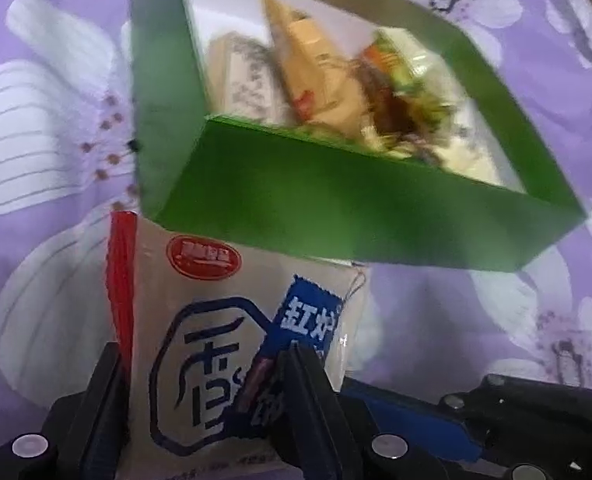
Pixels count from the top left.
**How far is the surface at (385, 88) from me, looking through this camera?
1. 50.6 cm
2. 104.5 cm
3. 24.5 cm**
3

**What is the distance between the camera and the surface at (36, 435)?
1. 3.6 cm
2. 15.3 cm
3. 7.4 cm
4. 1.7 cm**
3

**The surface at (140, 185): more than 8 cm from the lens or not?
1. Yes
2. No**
1

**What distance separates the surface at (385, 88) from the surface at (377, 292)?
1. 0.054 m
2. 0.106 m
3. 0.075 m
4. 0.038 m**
2

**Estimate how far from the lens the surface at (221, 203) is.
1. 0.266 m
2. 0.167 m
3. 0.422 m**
2

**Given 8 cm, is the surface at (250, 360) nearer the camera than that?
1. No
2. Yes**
1

